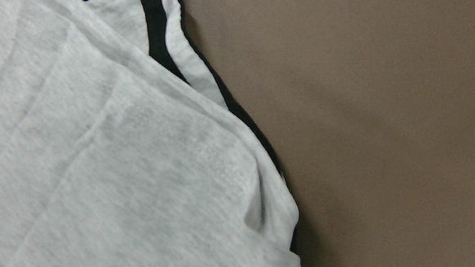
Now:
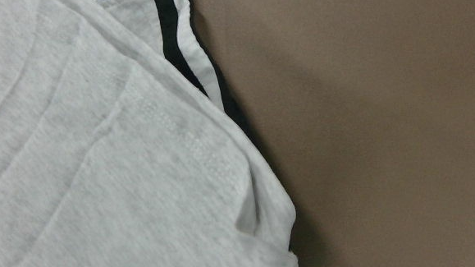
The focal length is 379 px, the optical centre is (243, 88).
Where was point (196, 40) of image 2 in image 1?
[189, 45]
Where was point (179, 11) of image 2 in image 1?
[168, 13]
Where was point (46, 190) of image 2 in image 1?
[17, 211]
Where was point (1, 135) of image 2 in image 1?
out of view
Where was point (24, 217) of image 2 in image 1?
out of view
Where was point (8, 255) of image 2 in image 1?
out of view
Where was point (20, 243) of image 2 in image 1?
out of view
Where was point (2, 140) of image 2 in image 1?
out of view
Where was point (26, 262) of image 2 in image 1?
out of view
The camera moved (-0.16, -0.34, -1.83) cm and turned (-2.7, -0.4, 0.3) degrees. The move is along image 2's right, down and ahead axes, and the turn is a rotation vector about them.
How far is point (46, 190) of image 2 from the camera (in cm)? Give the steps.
Match in image 1: (17, 211)
Lens distortion: small
With the camera's turn undone = (17, 211) rotated by (2.7, 0.4, -0.3) degrees = (24, 192)
Parallax in x = 24 − 46 = -22 px
Pixels from centre = 24 − 243 = -219 px
Depth = (focal length × move right − pixels from centre × move ahead) / parallax = (379 × (-0.16) − (-219) × (-1.83)) / (-22) = (-60.64 − 400.77) / (-22) = -461.41 / (-22) = 21.0 cm
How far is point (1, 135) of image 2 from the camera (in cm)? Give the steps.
Match in image 1: out of view, so can't triangulate
Estimated depth ≈ 22.4 cm
